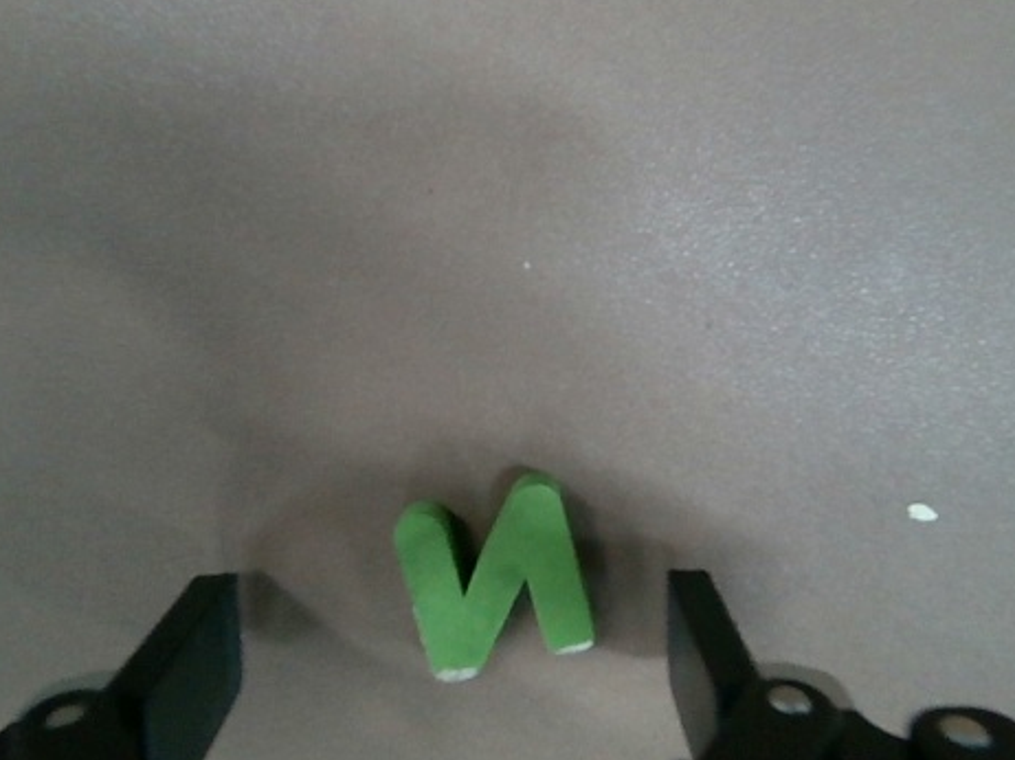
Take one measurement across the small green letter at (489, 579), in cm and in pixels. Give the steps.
True span ≈ 2.9 cm
Endpoints: (413, 599), (577, 556)
Apparent span = √((577 − 413)² + (599 − 556)²) = 170 px
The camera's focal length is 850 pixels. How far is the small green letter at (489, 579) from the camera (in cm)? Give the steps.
Distance from the camera = focal length × true span ÷ apparent span = 850 × 2.9 ÷ 170 = 14.5 cm
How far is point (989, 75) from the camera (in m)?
0.14
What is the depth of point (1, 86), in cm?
14.3
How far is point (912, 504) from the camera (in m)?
0.15
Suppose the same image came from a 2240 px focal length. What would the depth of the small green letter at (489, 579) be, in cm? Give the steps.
Distance from the camera = focal length × true span ÷ apparent span = 2240 × 2.9 ÷ 170 = 38.2 cm
